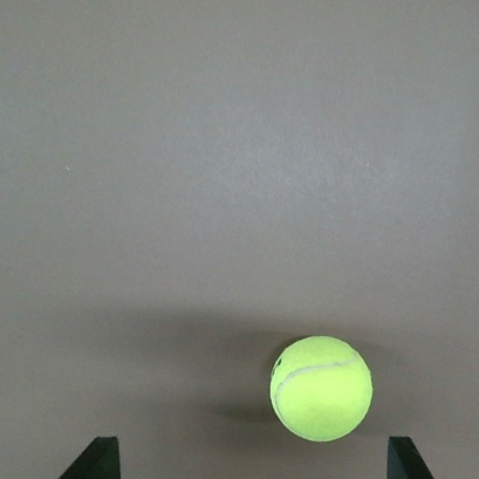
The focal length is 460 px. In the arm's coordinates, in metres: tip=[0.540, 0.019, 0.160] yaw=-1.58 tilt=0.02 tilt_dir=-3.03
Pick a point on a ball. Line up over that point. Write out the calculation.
Ball: pixel (321, 388)
Where the gripper would land: (268, 337)
Error right in the image ≈ 0.032 m
Error up in the image ≈ -0.014 m
Image right, in the arm's axes = (cos(yaw), sin(yaw)) = (cos(-1.58), sin(-1.58)) = (-0.009, -1.000)
Image up, in the arm's axes = (-sin(yaw), cos(yaw)) = (1.000, -0.009)
Move = error right × image right + error up × image up = 0.032 × (-0.009, -1.000) + (-0.014) × (1.000, -0.009) = (-0.014, -0.032) m
Target = tip + move = (0.540, 0.019) + (-0.014, -0.032) = (0.526, -0.013) m
Distance to move = √((-0.014)² + (-0.032)²) = 0.035 m
Lined up to begin with (within 0.02 m)? 0.035 ≥ 0.02, so no
